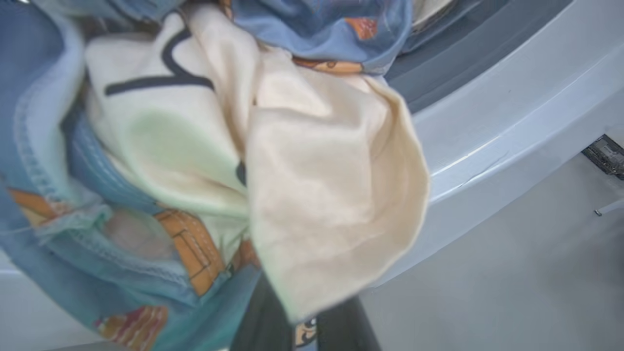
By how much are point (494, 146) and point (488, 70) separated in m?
0.067

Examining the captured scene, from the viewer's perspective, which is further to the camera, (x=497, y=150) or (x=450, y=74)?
(x=497, y=150)

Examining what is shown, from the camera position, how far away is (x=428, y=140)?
5.71 inches

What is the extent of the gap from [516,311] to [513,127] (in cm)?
57.9

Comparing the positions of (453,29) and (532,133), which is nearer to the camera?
(453,29)

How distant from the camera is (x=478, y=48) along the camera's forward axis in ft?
0.349

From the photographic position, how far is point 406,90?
118mm

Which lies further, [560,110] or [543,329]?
[543,329]

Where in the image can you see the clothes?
(317, 185)

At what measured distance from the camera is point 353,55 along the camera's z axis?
8.9 centimetres

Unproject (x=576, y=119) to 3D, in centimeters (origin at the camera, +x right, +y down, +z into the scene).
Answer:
(16.8, -3.2, 14.2)

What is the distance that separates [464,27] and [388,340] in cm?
44.5

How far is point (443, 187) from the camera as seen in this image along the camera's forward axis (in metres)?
0.173

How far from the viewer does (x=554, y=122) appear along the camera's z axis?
146 millimetres

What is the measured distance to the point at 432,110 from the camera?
12.6 centimetres

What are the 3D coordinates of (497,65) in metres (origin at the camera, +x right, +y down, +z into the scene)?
(0.092, -0.051, 0.115)

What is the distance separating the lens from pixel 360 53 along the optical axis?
9.0 cm

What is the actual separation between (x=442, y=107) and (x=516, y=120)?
0.067 metres
